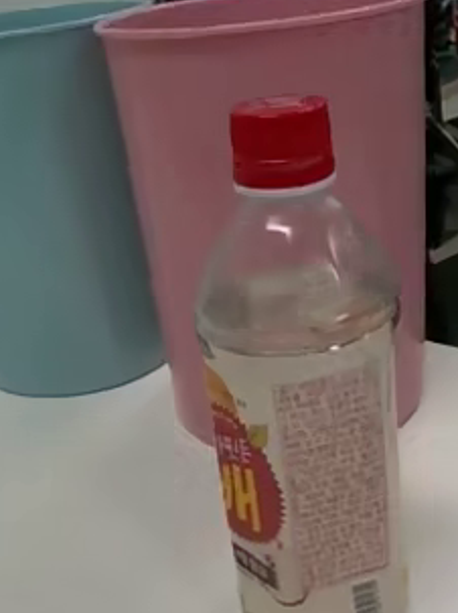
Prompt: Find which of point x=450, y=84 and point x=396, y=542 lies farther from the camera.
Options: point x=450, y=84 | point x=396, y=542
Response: point x=450, y=84

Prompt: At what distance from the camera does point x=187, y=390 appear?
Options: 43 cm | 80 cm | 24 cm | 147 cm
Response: 43 cm

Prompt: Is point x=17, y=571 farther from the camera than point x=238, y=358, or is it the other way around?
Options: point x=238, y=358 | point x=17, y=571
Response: point x=17, y=571

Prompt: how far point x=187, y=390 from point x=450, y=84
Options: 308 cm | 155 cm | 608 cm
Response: 155 cm

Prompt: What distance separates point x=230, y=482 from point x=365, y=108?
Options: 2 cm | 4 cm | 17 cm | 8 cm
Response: 17 cm

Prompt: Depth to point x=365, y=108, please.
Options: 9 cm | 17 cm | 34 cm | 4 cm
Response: 34 cm

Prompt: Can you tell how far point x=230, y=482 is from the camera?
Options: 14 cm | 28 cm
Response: 28 cm

